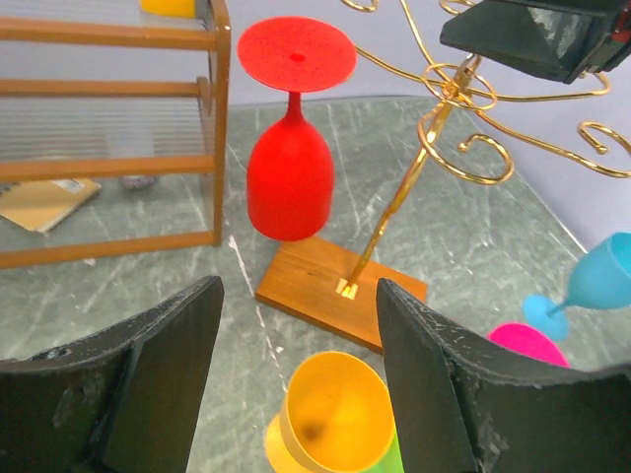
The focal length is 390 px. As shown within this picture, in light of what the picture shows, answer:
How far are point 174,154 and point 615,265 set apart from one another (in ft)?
1.72

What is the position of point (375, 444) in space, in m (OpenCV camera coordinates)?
(0.046, 0.157, 0.292)

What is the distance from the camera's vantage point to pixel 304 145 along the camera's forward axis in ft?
0.97

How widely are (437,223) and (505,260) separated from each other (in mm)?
127

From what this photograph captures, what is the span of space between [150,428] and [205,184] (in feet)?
1.50

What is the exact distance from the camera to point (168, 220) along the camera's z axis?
0.54 meters

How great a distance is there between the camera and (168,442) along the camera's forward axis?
0.326 ft

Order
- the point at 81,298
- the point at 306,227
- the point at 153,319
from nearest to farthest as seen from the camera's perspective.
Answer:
the point at 153,319, the point at 306,227, the point at 81,298

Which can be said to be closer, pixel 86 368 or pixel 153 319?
pixel 86 368

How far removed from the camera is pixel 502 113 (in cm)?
85.9

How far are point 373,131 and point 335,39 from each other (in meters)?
0.53

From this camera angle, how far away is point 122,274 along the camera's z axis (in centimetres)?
47.7

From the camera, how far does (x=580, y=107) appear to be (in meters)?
0.71

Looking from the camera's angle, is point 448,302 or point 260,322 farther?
point 448,302

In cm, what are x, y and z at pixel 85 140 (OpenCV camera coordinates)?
(-24.3, -10.5, 40.5)

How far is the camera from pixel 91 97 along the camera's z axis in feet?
1.41

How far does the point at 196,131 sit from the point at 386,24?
46.8 centimetres

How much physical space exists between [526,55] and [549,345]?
0.26m

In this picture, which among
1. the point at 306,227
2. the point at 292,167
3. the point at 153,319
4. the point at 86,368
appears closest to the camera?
the point at 86,368

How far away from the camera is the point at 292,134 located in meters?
0.29

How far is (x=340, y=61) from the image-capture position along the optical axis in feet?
0.80

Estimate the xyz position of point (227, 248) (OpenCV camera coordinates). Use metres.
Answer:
(-0.120, 0.013, 0.532)

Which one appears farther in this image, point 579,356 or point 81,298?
point 579,356
